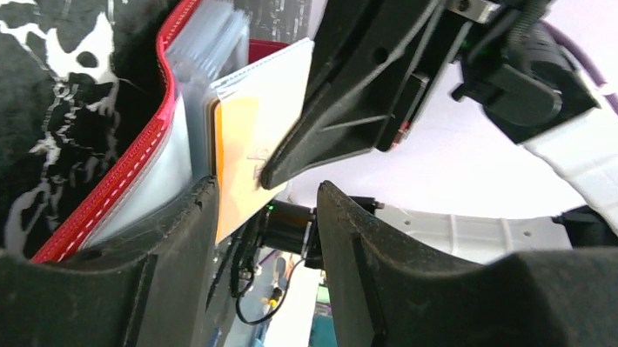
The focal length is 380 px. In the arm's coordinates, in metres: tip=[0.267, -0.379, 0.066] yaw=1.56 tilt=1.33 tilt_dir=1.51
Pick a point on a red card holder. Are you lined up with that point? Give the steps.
Red card holder: pixel (93, 211)
Spot straight below the gripper: (226, 178)
Offset right in the picture ≈ -0.042 m
Offset up in the picture ≈ 0.046 m (measured parallel to the ground, though from here the point appears below the landing spot)
Picture right, in the arm's axes = (cos(yaw), sin(yaw)) = (cos(1.56), sin(1.56)) = (0.011, 1.000)
Picture up, in the arm's axes = (-sin(yaw), cos(yaw)) = (-1.000, 0.011)
Move = offset right · picture right + offset up · picture up = -0.042 · (0.011, 1.000) + 0.046 · (-1.000, 0.011) = (-0.046, -0.041) m
New position = tip + move = (0.267, -0.379) + (-0.046, -0.041) = (0.221, -0.420) m
Length of the move = √((-0.046)² + (-0.041)²) = 0.062 m
Lined up (within 0.02 m)? 0.062 ≥ 0.02, so no
